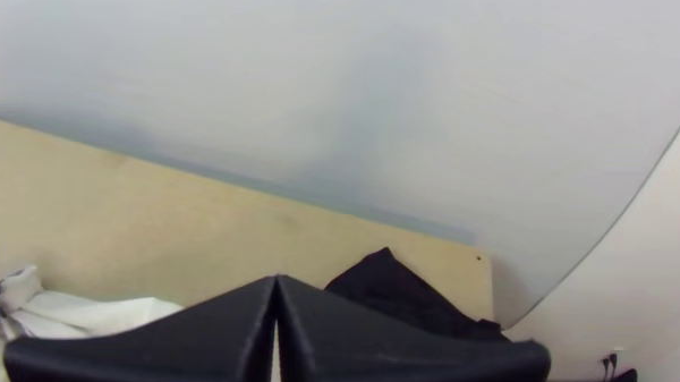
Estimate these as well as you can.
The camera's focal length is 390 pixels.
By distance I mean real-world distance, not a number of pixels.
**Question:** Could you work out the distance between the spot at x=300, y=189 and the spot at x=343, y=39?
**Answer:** 275 millimetres.

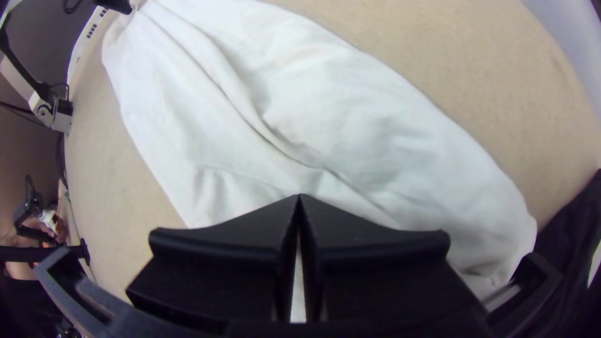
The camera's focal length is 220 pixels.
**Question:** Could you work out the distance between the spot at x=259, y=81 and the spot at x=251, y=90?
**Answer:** 8 millimetres.

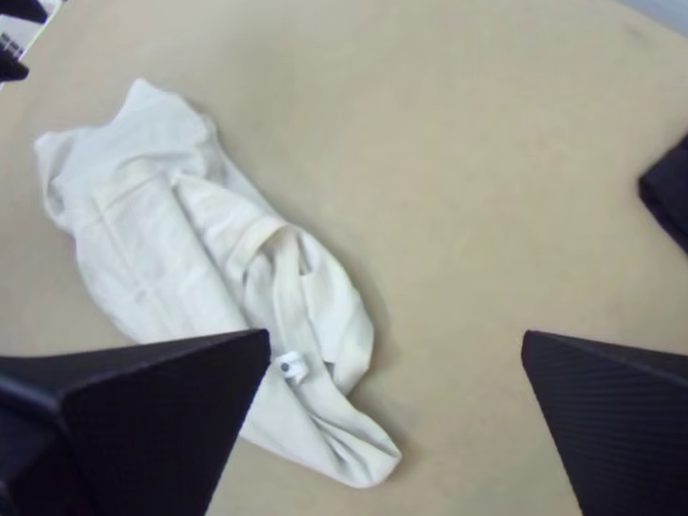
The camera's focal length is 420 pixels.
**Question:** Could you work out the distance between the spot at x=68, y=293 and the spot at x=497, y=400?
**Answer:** 409 millimetres.

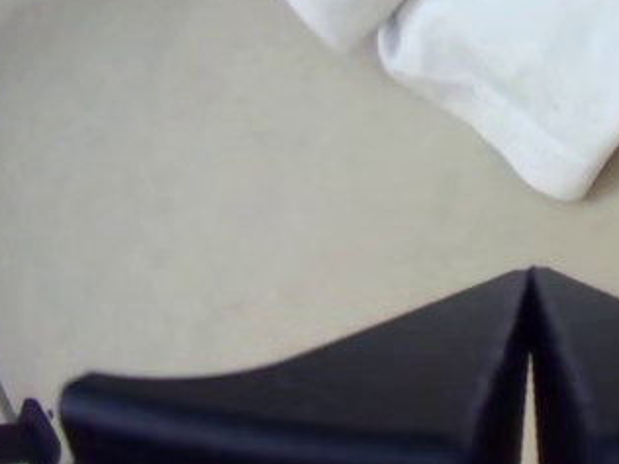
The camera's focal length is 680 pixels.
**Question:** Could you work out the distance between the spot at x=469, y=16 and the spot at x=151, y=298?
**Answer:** 221 millimetres.

